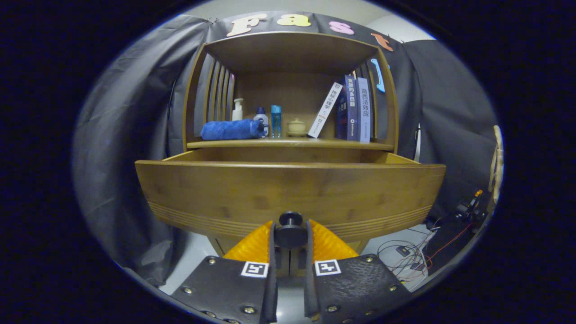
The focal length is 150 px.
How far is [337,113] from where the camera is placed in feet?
1.746

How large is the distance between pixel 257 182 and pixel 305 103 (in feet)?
1.910

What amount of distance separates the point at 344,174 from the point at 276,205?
0.267 ft

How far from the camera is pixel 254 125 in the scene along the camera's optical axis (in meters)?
0.358

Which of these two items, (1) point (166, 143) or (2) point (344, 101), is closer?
(2) point (344, 101)

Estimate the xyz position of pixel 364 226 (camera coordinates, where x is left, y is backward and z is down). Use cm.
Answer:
(-9.6, -16.3, 8.8)

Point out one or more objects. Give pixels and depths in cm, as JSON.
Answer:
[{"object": "small lidded pot", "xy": [297, 126], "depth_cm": 53.0}, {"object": "rolled blue towel", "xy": [231, 129], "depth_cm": 34.5}, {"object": "countertop shelf", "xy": [288, 143], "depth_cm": 30.5}, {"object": "black round knob", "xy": [290, 230], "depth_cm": 12.5}, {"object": "pale floor", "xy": [193, 256], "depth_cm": 44.0}]

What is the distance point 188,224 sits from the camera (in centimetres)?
16.1

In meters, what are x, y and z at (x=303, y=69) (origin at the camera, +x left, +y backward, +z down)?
(-0.058, -0.518, -0.509)

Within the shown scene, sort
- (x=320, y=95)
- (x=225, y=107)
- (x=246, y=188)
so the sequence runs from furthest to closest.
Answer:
(x=320, y=95) → (x=225, y=107) → (x=246, y=188)

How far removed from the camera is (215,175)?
0.463 feet

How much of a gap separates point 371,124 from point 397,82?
26.89 inches

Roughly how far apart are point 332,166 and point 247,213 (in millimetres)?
110

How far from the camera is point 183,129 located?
28.2 cm

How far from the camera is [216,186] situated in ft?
0.475

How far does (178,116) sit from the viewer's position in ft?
1.786

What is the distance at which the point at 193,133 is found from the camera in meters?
0.320

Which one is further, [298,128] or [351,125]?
[298,128]
